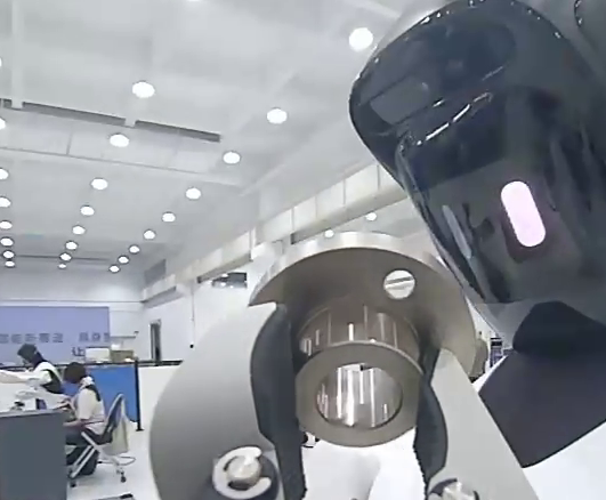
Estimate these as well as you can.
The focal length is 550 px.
Which is closest to the camera between the round metal flanged bushing near 352,349 and the spot at 277,105?
A: the spot at 277,105 B: the round metal flanged bushing near 352,349
B
What depth does the camera see the spot at 443,360 at?
A: 0.55 m B: 0.26 m C: 0.12 m D: 1.15 m
C
Order the spot at 544,250 and the spot at 325,79 by distance to the camera: which is closest?
A: the spot at 325,79 B: the spot at 544,250
B
Tell me: the spot at 164,3 or the spot at 77,343, which is nearer the camera?
A: the spot at 164,3 B: the spot at 77,343
A
